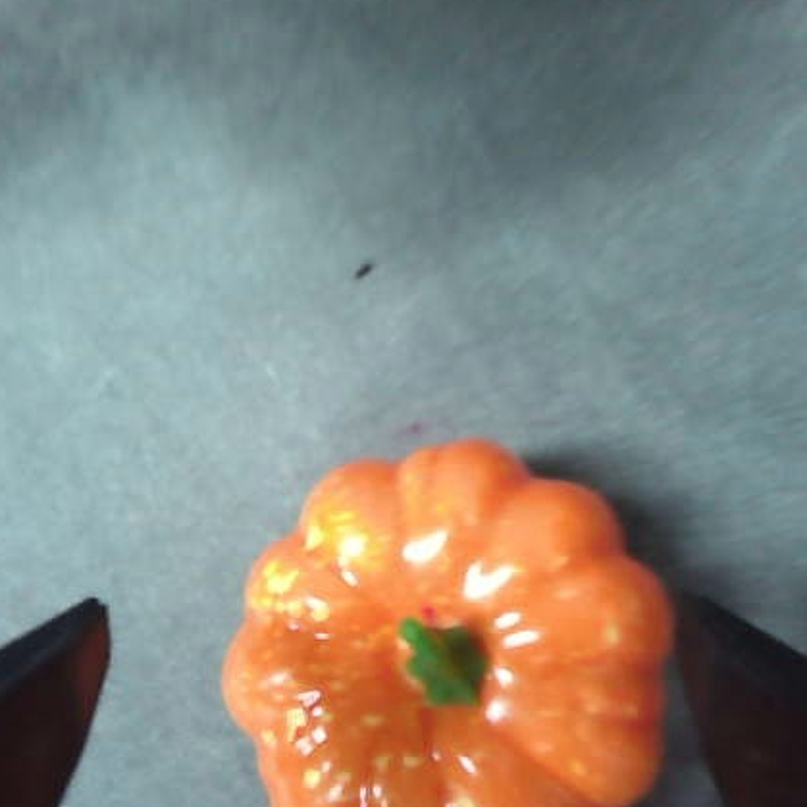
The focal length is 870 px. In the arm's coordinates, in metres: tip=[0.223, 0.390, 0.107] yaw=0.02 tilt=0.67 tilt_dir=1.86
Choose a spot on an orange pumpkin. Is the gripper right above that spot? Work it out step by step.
Orange pumpkin: pixel (442, 678)
Spot straight below the gripper: (419, 628)
Gap right in the picture ~ 0.004 m
Gap up in the picture ~ -0.008 m
Picture right, in the arm's axes = (cos(yaw), sin(yaw)) = (cos(0.02), sin(0.02)) = (1.000, 0.020)
Picture up, in the arm's axes = (-sin(yaw), cos(yaw)) = (-0.020, 1.000)
Move = gap right * picture right + gap up * picture up = 0.004 * (1.000, 0.020) + (-0.008) * (-0.020, 1.000) = (0.004, -0.008) m
Target = tip + move = (0.223, 0.390) + (0.004, -0.008) = (0.227, 0.382) m
Distance to move = sqrt(0.004**2 + (-0.008)**2) = 0.009 m
Lined up (within 0.02 m)? 0.009 < 0.02, so yes
